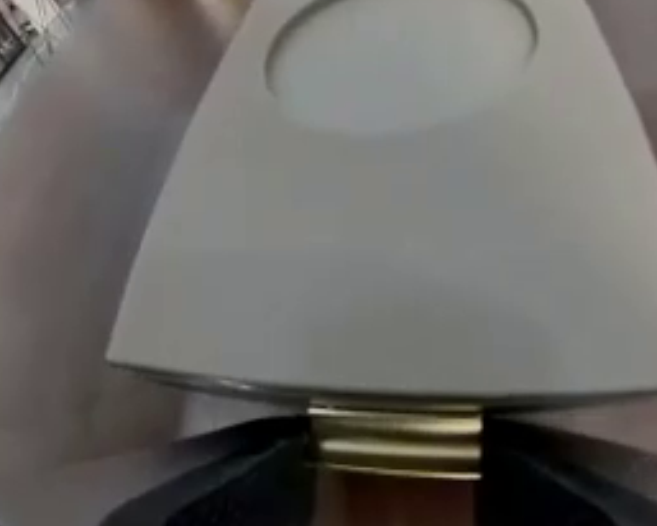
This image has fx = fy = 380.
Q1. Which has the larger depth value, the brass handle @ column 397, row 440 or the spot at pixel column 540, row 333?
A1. the brass handle @ column 397, row 440

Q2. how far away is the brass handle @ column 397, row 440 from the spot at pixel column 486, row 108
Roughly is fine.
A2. 0.09 m

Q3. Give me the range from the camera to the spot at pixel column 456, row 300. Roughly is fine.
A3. 0.07 m

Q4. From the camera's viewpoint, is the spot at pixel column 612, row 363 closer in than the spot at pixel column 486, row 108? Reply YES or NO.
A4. YES

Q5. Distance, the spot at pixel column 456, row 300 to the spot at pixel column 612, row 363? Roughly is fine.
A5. 0.03 m

